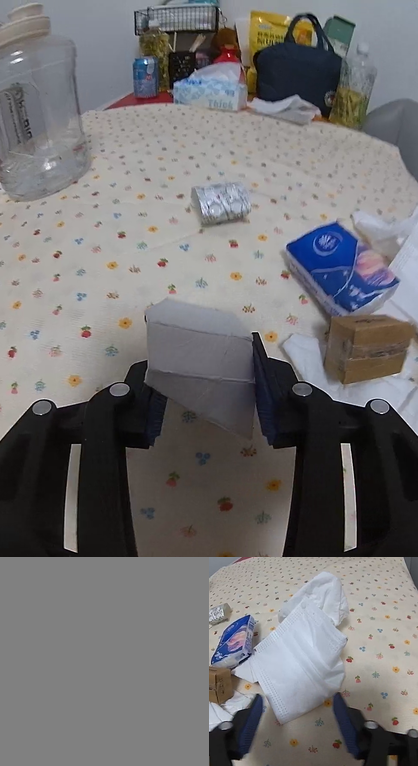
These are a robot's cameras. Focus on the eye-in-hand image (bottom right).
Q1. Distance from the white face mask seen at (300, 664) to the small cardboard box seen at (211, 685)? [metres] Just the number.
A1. 0.091

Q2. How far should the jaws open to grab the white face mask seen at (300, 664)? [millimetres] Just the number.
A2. 88

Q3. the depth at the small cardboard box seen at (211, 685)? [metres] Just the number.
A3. 0.134

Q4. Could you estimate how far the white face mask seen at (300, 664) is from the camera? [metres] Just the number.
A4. 0.150

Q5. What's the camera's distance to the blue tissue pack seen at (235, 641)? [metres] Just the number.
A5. 0.167

